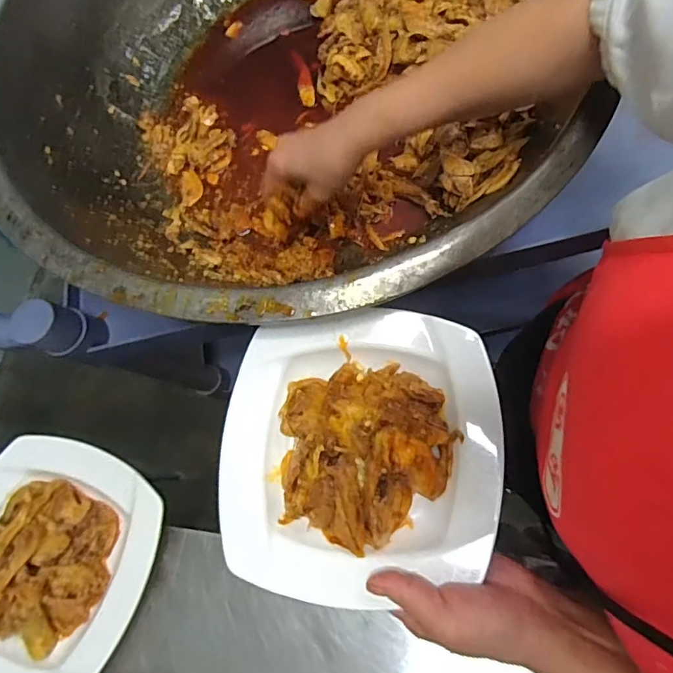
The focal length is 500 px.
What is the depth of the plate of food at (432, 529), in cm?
36.8
